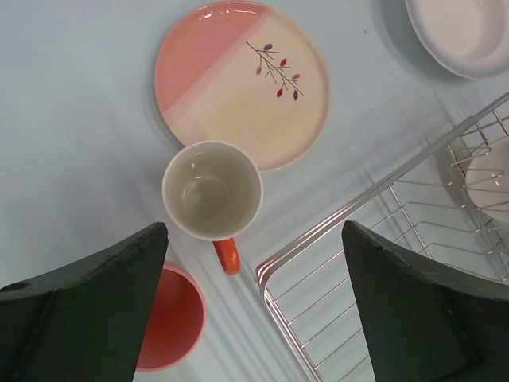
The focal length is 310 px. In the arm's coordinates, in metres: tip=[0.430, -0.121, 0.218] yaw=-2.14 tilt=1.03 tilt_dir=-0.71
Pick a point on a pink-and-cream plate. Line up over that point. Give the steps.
Pink-and-cream plate: at (242, 79)
Going straight down, the gripper lands at: (226, 232)
Gap right in the picture ~ 0.029 m
Gap up in the picture ~ 0.181 m
Picture right, in the arm's axes = (cos(yaw), sin(yaw)) = (cos(-2.14), sin(-2.14)) = (-0.539, -0.842)
Picture up, in the arm's axes = (-sin(yaw), cos(yaw)) = (0.842, -0.539)
Move = gap right * picture right + gap up * picture up = 0.029 * (-0.539, -0.842) + 0.181 * (0.842, -0.539) = (0.137, -0.122) m
New position = tip + move = (0.430, -0.121) + (0.137, -0.122) = (0.567, -0.243) m
Length of the move = sqrt(0.137**2 + (-0.122)**2) = 0.183 m
Lined up already (within 0.02 m)? 0.183 >= 0.02, so no
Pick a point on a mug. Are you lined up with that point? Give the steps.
Mug: at (212, 189)
Going straight down, the gripper lands at: (226, 232)
Gap right in the picture ~ -0.004 m
Gap up in the picture ~ 0.049 m
Picture right, in the arm's axes = (cos(yaw), sin(yaw)) = (cos(-2.14), sin(-2.14)) = (-0.539, -0.842)
Picture up, in the arm's axes = (-sin(yaw), cos(yaw)) = (0.842, -0.539)
Move = gap right * picture right + gap up * picture up = -0.004 * (-0.539, -0.842) + 0.049 * (0.842, -0.539) = (0.043, -0.023) m
New position = tip + move = (0.430, -0.121) + (0.043, -0.023) = (0.473, -0.144) m
Length of the move = sqrt(0.043**2 + (-0.023)**2) = 0.049 m
Lined up (within 0.02 m)? 0.049 >= 0.02, so no
